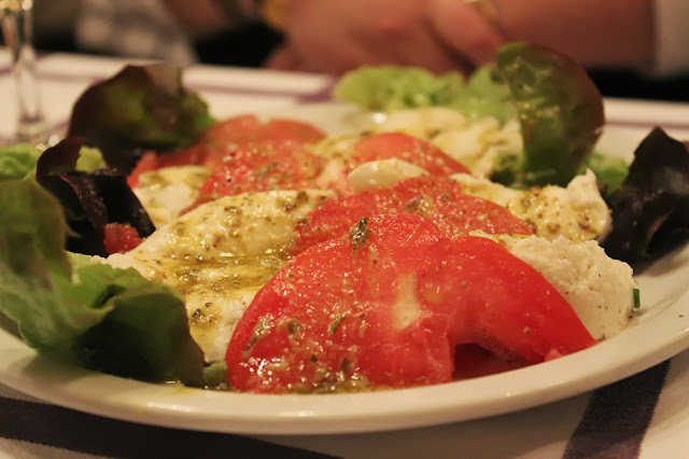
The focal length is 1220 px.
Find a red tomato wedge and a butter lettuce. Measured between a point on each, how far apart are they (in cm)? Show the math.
Red tomato wedge: at (394, 311), depth ≈ 29.5 cm
Butter lettuce: at (425, 92), depth ≈ 49.0 cm
Gap in the image plane ≈ 7.8 cm
Depth gap = 49.0 - 29.5 = 19.5 cm
Straight-line distance = √(gap in the image plane² + depth gap²) = √(7.8² + 19.5²) = 21.0 cm
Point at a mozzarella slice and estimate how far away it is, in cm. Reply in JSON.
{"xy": [223, 256], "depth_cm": 33.7}
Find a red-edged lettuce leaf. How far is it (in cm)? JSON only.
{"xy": [551, 112], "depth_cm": 38.5}
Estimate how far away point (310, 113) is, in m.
0.492
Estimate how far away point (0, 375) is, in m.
0.283
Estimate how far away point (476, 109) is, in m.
0.471
